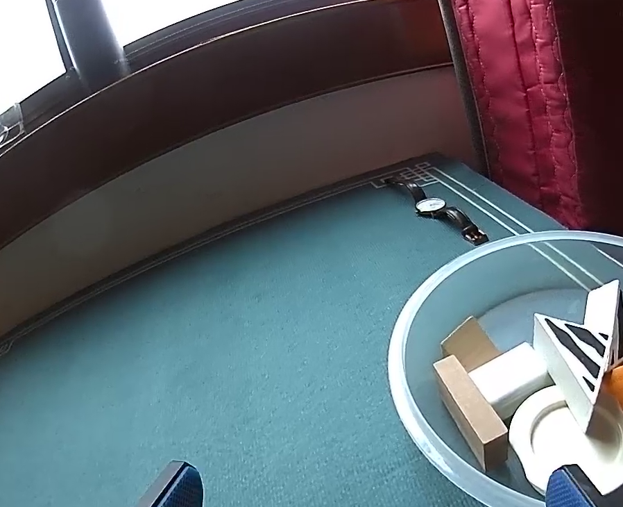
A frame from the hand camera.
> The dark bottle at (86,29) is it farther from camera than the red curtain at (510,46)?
yes
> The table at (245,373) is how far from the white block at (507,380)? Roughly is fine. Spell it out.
nineteen centimetres
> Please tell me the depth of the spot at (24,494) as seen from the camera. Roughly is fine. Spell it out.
twenty-six centimetres
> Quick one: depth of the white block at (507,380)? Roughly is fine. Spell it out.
twenty centimetres
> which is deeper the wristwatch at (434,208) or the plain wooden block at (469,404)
the wristwatch
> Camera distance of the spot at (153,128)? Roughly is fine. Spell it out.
fifty centimetres
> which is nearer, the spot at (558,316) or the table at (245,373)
the spot at (558,316)
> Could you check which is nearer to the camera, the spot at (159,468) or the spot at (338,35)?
the spot at (159,468)
